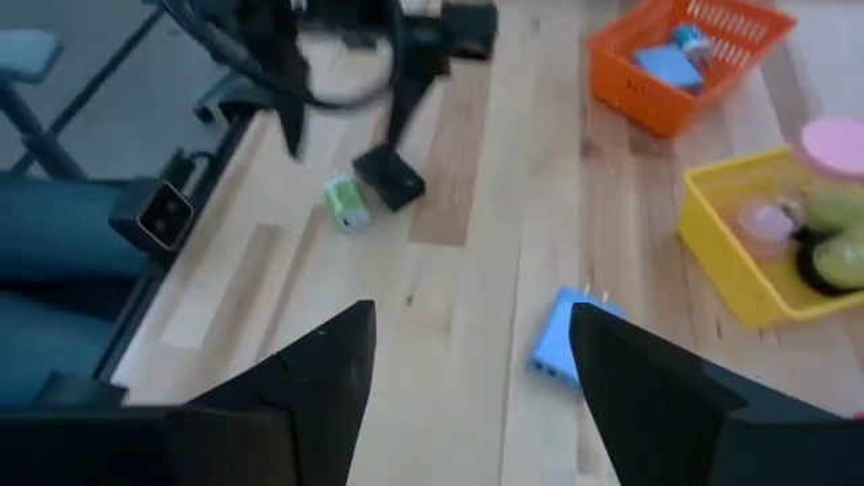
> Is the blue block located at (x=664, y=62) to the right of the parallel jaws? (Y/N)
Y
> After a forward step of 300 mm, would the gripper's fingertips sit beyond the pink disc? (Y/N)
Y
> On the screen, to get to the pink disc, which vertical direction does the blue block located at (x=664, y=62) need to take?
down
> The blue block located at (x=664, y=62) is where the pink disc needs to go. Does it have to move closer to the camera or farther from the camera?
farther
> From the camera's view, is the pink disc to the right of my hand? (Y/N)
Y
